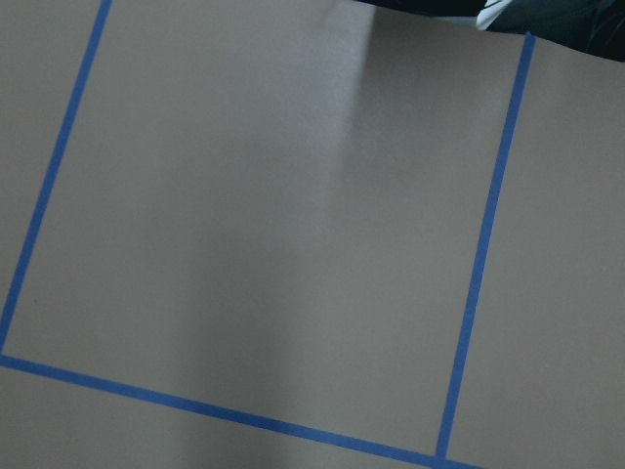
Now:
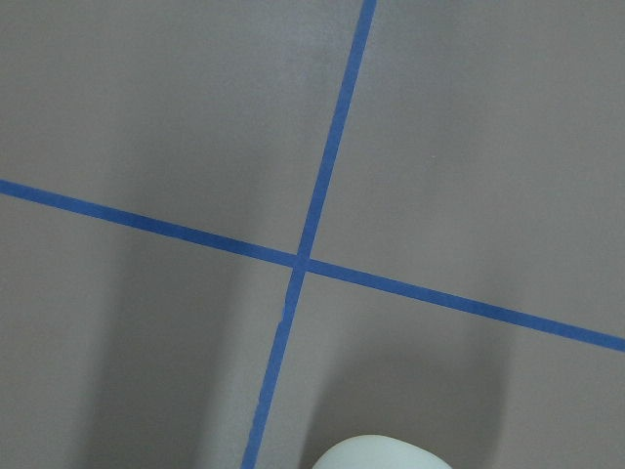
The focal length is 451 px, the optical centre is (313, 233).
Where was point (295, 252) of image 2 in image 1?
[431, 454]
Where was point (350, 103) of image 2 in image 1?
[474, 321]
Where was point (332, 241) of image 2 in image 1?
[465, 444]
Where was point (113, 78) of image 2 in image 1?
[276, 308]
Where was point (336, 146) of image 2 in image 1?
[464, 359]
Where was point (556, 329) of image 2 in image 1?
out of view
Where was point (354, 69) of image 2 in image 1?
[476, 293]
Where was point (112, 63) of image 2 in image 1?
[275, 296]
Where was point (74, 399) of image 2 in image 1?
out of view
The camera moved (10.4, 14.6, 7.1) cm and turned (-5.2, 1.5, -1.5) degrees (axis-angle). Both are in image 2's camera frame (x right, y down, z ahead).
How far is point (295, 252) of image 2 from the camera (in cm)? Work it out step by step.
Same point in image 1: (431, 454)
Lens distortion: small
With the camera's turn undone = (431, 454) rotated by (5.2, -1.5, 1.5) degrees = (409, 407)
Parallax in y = 407 − 252 = 155 px
Pixels from centre = 407 − 233 = 174 px
Depth = (focal length × move down − pixels from centre × move ahead) ÷ parallax = (451 × 14.6 − 174 × 7.1) ÷ 155 = (6584.6 − 1235.4) ÷ 155 = 5349.2 ÷ 155 = 34.5 cm
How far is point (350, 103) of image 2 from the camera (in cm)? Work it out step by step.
Same point in image 1: (474, 321)
Lens distortion: small
With the camera's turn undone = (474, 321) rotated by (5.2, -1.5, 1.5) degrees = (457, 282)
Parallax in y = 282 − 103 = 179 px
Pixels from centre = 282 − 233 = 49 px
Depth = (focal length × move down − pixels from centre × move ahead) ÷ parallax = (451 × 14.6 − 49 × 7.1) ÷ 179 = (6584.6 − 347.9) ÷ 179 = 6236.7 ÷ 179 = 34.8 cm
